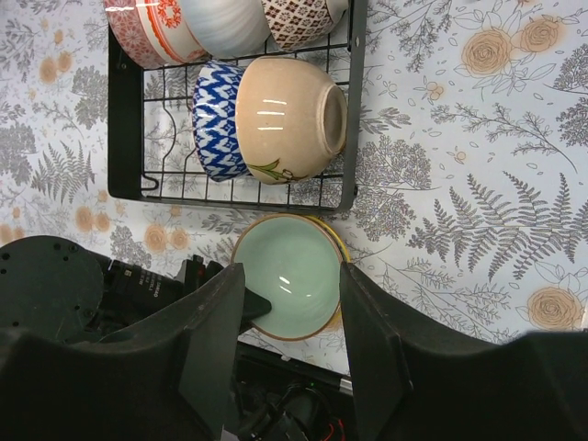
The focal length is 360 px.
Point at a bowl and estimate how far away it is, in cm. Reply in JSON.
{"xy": [290, 257], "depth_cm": 37.4}
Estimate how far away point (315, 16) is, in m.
0.30
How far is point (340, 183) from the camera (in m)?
0.39
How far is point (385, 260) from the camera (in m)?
0.38
